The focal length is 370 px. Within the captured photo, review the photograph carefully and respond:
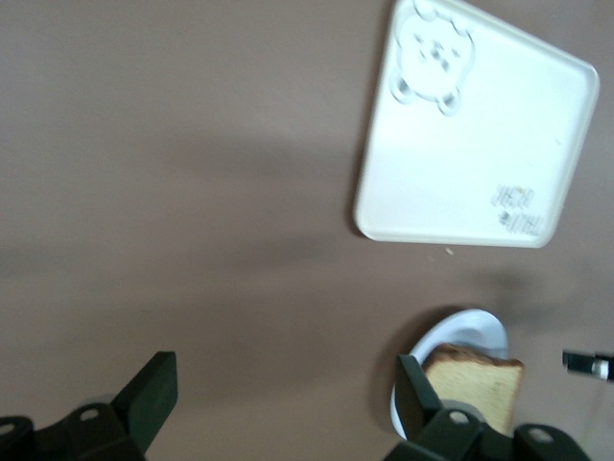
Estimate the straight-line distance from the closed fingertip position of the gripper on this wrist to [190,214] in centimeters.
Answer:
21.8

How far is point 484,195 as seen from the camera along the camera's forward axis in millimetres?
503

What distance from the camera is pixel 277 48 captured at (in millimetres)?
335

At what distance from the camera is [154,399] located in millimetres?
131

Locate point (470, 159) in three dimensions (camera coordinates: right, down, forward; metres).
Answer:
(0.205, -0.096, 0.474)

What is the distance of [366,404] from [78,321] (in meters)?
0.381

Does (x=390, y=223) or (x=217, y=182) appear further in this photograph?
(x=390, y=223)

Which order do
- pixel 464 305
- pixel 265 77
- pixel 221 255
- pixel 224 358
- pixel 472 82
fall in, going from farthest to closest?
pixel 464 305
pixel 472 82
pixel 224 358
pixel 221 255
pixel 265 77

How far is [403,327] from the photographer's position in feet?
1.667

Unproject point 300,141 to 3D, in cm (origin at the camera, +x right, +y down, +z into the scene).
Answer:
(-0.9, -9.2, 36.9)

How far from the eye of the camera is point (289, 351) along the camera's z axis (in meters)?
0.433

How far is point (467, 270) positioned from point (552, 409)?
0.496 meters

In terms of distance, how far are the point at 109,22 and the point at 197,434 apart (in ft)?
1.318

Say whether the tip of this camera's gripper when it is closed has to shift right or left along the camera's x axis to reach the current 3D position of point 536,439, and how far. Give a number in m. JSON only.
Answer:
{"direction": "right", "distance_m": 0.068}

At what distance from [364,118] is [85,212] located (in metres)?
0.278

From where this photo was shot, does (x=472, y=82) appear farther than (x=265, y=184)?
Yes

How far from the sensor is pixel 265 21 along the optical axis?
1.062 ft

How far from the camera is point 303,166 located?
0.378m

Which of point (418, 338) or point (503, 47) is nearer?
point (503, 47)

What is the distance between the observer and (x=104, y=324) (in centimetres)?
33.2

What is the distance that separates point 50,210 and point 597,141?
0.742 m

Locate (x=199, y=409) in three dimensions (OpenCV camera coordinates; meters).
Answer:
(-0.120, 0.189, 0.399)

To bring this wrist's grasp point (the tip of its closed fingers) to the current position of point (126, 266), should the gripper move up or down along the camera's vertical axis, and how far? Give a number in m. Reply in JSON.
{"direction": "up", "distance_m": 0.034}

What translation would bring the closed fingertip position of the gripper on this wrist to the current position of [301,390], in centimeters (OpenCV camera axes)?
(0.0, 13.0, 29.3)

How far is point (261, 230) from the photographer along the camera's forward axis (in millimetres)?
376

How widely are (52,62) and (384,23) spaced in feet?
0.973

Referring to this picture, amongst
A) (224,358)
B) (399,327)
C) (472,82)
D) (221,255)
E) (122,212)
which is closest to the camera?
(122,212)
